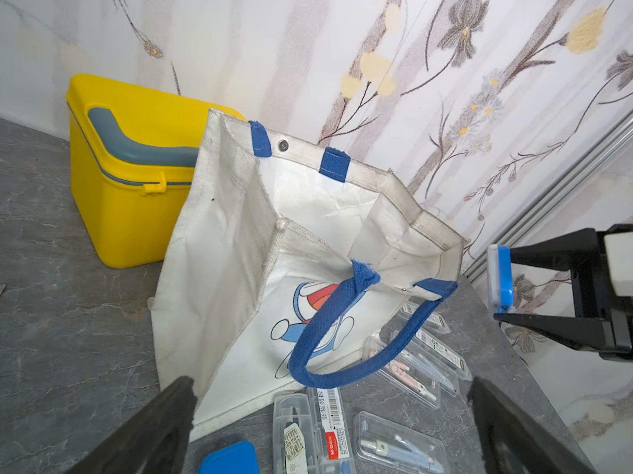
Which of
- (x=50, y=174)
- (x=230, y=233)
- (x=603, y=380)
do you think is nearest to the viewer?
(x=230, y=233)

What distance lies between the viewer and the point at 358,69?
479 millimetres

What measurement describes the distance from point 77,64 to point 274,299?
46.3 centimetres

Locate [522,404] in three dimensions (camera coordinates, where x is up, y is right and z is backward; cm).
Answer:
(-31.4, 41.2, -52.7)

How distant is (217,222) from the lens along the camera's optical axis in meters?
0.23

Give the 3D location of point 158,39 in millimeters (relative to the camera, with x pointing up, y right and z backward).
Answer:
(270, -230, -413)

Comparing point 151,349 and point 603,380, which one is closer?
point 151,349

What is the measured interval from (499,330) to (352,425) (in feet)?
1.84

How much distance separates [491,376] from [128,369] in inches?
24.34

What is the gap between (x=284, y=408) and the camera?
0.30 meters

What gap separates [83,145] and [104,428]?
250mm

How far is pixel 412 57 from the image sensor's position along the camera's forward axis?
1.583 ft

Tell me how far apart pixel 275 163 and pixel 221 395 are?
0.766 feet

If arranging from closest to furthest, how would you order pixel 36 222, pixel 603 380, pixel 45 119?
pixel 36 222, pixel 45 119, pixel 603 380

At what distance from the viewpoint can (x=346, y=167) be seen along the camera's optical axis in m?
0.37

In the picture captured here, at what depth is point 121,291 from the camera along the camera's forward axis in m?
0.32

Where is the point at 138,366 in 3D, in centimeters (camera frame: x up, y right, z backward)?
(-11.8, -17.2, -27.8)

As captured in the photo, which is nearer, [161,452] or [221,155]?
[161,452]

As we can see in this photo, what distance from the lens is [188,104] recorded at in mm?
372

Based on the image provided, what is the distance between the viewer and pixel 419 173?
634mm

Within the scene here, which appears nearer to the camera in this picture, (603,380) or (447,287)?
(447,287)

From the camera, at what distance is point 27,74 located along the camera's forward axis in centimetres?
41.4

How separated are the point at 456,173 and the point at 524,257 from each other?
454 millimetres
